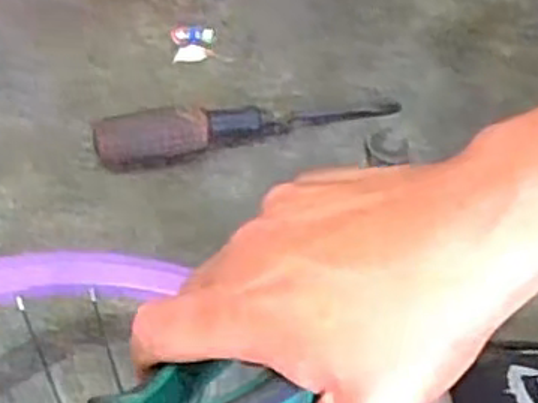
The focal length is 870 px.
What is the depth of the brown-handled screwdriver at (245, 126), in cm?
58.8
